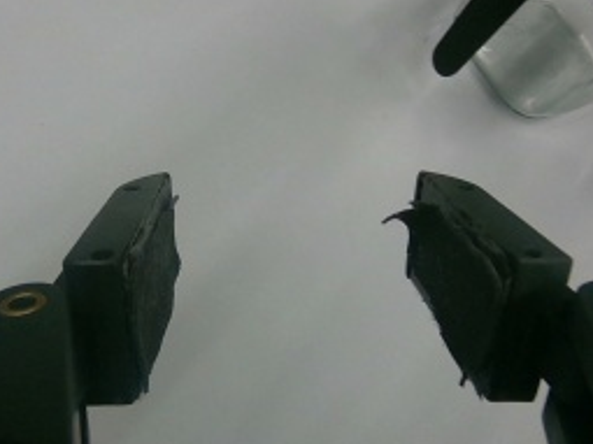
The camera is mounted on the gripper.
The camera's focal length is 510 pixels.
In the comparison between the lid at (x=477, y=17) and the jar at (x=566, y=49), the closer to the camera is the lid.
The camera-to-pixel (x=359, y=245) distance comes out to 20.7 centimetres.
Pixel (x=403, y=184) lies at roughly 22.3 centimetres from the camera.
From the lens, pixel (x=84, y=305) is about 7.4 centimetres away.
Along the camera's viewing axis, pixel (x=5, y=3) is 21.4 centimetres out.
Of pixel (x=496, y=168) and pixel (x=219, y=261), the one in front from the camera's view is pixel (x=219, y=261).
